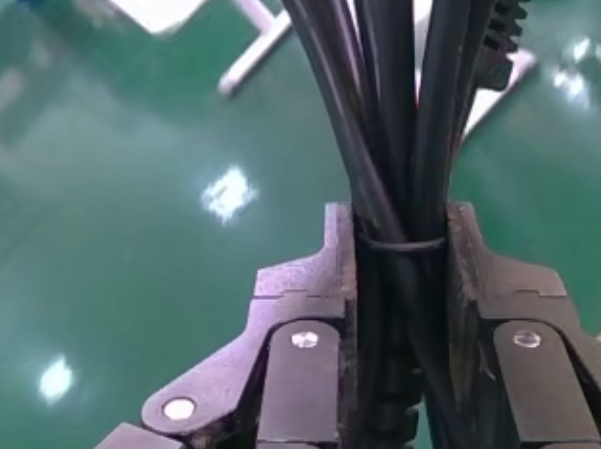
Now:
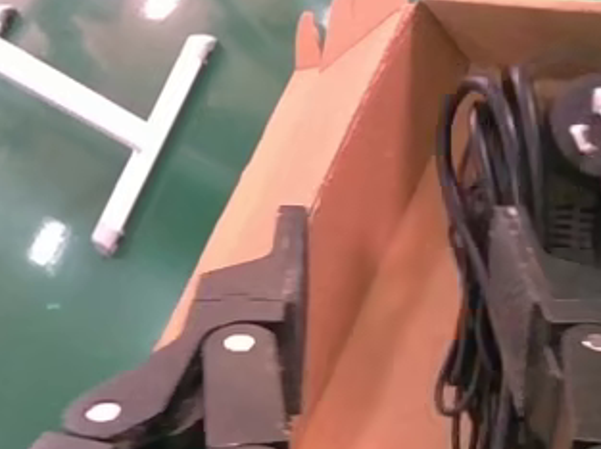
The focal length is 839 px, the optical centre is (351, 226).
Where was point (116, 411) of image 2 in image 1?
on the gripper
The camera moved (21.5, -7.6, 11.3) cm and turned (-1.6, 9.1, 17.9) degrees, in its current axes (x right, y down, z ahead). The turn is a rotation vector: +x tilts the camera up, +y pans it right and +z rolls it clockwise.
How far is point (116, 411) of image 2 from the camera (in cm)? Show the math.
Match in image 1: it moves with the camera, so can't triangulate
Depth by eye ~ 10.6 cm
